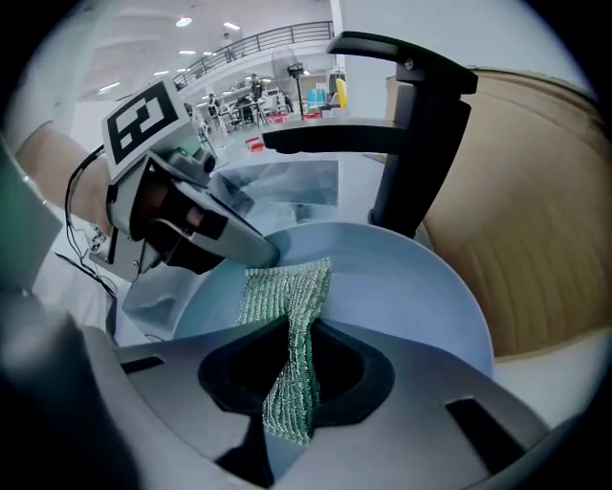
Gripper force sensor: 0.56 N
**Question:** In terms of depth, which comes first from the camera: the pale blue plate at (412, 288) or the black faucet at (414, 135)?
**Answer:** the black faucet

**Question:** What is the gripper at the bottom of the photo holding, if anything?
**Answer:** It is holding a green, shiny, ribbed scrubbing pad.

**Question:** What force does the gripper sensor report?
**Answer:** 0.56 N

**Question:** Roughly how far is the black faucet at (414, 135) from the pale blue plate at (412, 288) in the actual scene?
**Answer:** 0.123 m

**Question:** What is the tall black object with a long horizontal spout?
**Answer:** It is a black faucet.

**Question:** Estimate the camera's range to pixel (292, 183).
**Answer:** 0.363 m

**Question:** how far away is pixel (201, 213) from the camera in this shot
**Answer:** 0.089 m

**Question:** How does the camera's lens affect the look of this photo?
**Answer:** It is a wide fisheye view with curved distortion and dark corners.

